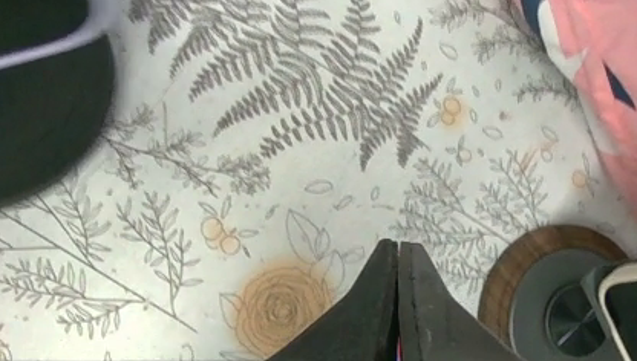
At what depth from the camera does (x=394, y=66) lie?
0.31 metres

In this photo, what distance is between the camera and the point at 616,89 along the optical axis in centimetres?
29.0

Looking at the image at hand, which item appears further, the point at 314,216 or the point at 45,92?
the point at 314,216

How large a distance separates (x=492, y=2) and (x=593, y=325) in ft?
0.55

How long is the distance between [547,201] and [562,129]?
1.51 inches

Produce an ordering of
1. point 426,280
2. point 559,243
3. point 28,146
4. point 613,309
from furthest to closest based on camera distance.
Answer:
point 559,243, point 28,146, point 613,309, point 426,280

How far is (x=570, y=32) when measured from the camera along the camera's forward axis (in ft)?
0.96

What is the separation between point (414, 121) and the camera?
31.1 centimetres

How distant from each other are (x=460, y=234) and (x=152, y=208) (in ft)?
0.46

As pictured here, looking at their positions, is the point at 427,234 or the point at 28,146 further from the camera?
the point at 427,234

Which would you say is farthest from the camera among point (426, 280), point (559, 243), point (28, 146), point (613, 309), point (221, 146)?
point (559, 243)

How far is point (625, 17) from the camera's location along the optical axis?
28.9 cm

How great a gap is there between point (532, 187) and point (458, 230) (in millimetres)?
45

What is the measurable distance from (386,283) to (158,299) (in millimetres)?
191

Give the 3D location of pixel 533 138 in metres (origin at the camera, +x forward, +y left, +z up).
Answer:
(0.323, -0.109, 0.021)

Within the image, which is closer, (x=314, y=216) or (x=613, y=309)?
(x=613, y=309)

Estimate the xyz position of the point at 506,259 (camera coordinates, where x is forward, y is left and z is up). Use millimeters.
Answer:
(313, -91, -38)

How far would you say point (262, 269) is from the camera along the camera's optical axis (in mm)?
294

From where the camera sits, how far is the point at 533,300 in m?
0.31

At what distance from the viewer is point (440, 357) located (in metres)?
0.08

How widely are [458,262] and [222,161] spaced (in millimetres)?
119

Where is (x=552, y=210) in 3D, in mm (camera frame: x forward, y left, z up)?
(323, -118, -15)

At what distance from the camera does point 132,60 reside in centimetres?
28.9
